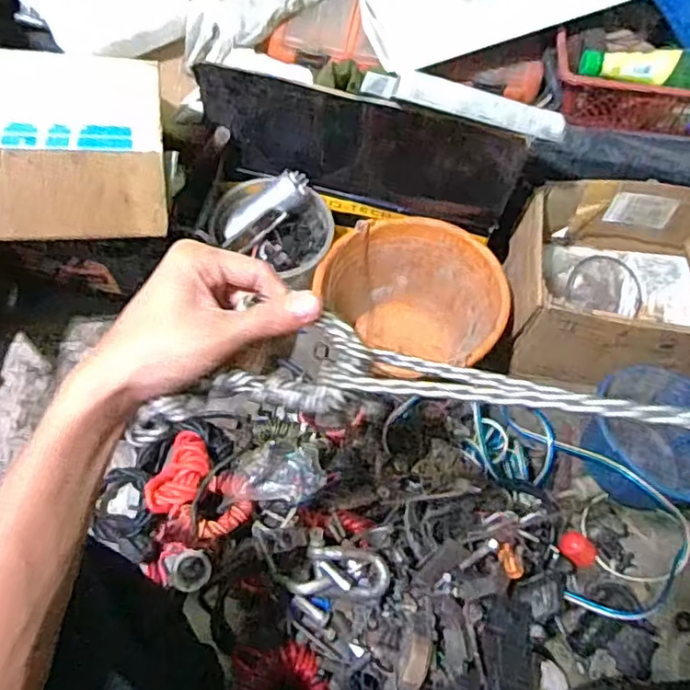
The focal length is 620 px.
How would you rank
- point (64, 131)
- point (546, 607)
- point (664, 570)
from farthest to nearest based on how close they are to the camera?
1. point (664, 570)
2. point (546, 607)
3. point (64, 131)

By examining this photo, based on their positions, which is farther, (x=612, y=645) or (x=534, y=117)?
(x=612, y=645)

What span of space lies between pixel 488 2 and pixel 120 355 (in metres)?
0.72

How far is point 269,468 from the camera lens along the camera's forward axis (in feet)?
2.62

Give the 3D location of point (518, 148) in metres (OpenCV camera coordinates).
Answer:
(0.203, -0.232, 0.740)

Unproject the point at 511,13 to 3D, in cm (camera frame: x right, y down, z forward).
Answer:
(21.4, -42.9, 81.1)

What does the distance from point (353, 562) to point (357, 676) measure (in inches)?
5.09

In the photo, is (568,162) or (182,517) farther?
(568,162)

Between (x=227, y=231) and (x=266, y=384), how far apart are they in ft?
1.86

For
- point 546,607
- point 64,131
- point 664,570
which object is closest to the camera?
point 64,131

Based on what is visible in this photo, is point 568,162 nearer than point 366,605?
No

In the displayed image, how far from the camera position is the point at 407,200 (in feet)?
2.89

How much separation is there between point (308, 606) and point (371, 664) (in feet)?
0.31

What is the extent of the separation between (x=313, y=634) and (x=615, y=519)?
45.6 centimetres

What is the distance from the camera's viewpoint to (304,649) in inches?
26.40

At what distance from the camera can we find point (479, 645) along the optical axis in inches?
26.88

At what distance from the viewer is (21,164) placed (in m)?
0.63

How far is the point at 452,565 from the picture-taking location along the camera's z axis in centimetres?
70.8

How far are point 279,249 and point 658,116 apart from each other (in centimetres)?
54.4

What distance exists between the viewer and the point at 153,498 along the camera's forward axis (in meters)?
0.75

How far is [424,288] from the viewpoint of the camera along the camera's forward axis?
0.98m

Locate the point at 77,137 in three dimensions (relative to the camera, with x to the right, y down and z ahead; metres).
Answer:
(-0.290, -0.224, 0.655)

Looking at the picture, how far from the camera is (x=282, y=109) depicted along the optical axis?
782 mm
